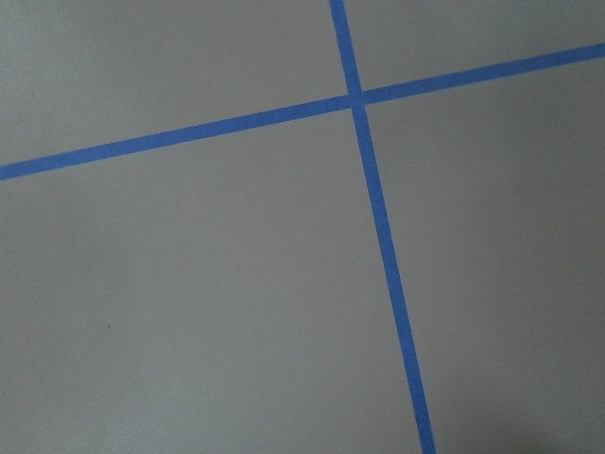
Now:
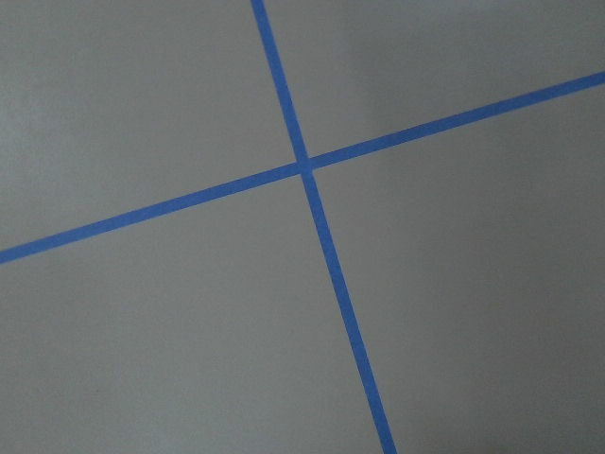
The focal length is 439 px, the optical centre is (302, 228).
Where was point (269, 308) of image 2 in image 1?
[305, 254]
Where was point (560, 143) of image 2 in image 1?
out of view
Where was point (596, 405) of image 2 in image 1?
out of view
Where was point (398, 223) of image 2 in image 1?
[455, 172]
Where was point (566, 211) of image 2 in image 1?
out of view
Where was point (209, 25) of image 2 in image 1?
out of view
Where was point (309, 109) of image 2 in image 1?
[367, 36]
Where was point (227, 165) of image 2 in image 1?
[270, 93]
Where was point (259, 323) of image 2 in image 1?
[293, 270]
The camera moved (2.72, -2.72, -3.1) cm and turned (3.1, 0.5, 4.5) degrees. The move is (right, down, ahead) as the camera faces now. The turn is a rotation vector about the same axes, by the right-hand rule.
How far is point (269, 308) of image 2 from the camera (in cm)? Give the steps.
In image 1: (305, 254)
Lens distortion: small
With the camera's turn undone = (305, 254) rotated by (-3.1, -0.5, -4.5) degrees = (304, 278)
Shift in x = 304 - 269 = 35 px
Pixels from centre = 304 - 302 = 2 px
Depth = (focal length * move right - pixels from centre * move ahead) / shift = (439 * 2.72 - 2 * (-3.1)) / 35 = (1194.08 - (-6.2)) / 35 = 1200.28 / 35 = 34.3 cm
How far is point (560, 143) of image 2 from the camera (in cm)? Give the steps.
In image 1: out of view, so can't triangulate
Depth: about 34.6 cm
